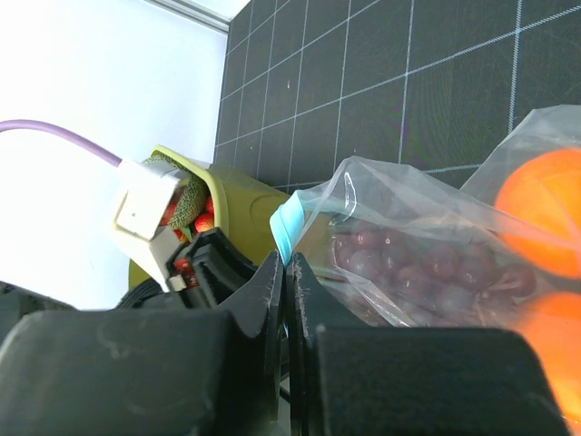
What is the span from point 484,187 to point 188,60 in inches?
29.62

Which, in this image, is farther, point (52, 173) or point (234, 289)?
point (52, 173)

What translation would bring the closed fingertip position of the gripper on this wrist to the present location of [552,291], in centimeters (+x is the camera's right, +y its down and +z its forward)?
(17.2, 3.0, 7.9)

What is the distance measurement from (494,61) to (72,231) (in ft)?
2.492

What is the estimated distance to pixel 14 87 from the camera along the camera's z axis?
2.147 ft

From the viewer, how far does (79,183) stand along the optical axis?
716 millimetres

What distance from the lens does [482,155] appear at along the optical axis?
11.69 inches

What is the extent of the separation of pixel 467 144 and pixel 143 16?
760 millimetres

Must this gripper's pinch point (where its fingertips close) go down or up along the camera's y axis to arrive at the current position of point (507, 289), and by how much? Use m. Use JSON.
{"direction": "down", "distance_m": 0.029}

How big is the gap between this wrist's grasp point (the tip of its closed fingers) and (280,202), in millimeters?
279

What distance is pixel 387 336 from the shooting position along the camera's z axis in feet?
0.109

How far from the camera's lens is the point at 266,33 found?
661mm

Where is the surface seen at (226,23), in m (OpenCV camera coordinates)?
(-0.156, -0.465, 0.845)

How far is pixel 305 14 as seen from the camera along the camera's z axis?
55.2 cm

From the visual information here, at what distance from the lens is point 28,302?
0.582 feet

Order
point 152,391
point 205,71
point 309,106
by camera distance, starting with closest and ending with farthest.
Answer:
point 152,391 < point 309,106 < point 205,71

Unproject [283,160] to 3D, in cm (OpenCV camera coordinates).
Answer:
(-1.3, -9.0, 56.0)

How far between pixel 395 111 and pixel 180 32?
64.7 cm

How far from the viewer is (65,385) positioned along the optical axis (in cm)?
3.0

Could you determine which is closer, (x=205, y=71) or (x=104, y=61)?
(x=104, y=61)

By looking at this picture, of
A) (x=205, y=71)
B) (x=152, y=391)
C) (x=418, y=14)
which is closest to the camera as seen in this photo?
(x=152, y=391)

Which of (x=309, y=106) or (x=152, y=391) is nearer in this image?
(x=152, y=391)

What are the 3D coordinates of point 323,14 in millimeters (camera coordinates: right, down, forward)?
(46, -295, 512)

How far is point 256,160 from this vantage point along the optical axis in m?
0.638

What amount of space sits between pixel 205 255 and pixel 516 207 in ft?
0.693

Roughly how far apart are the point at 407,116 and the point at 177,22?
0.675 m

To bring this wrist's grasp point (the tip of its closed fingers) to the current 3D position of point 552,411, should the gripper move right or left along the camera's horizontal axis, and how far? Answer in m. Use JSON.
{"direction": "right", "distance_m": 0.025}
